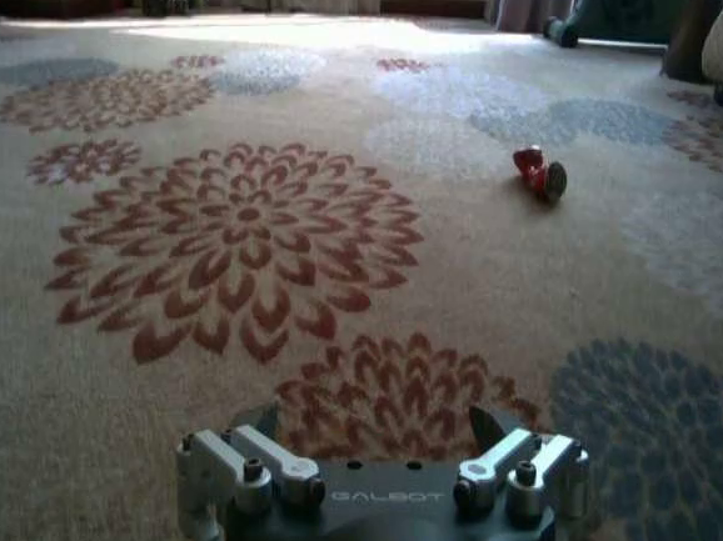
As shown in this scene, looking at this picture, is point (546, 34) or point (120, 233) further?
point (546, 34)

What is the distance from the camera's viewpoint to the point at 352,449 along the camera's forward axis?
1.183 ft

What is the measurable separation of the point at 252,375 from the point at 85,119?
0.908 meters

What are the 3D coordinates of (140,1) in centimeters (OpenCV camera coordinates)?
(-147.7, -134.7, 270.4)

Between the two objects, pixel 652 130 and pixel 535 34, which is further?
pixel 535 34

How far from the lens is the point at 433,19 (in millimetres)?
2764

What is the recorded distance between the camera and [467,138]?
0.984 m

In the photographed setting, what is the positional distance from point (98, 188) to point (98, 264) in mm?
235

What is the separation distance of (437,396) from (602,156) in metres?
0.741

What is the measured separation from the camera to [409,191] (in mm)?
756

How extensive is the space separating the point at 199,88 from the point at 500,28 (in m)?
1.859

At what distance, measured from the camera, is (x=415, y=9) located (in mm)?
2910

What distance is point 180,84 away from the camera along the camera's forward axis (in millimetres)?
1287

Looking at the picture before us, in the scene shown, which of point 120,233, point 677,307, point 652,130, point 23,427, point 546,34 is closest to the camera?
point 23,427

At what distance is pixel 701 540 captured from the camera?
0.315 meters

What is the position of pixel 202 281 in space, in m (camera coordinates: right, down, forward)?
(-0.211, 0.011, 0.534)

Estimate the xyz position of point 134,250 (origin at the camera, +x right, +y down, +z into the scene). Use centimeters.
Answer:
(-33.0, -2.2, 58.4)

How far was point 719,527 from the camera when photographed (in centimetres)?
32.3

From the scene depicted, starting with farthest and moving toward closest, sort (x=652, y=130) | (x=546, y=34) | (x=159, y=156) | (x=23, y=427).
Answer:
(x=546, y=34) → (x=652, y=130) → (x=159, y=156) → (x=23, y=427)

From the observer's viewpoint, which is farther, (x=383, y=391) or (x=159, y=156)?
(x=159, y=156)

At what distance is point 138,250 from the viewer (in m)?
0.584

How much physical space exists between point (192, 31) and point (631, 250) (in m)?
2.115

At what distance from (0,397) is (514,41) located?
2.256m
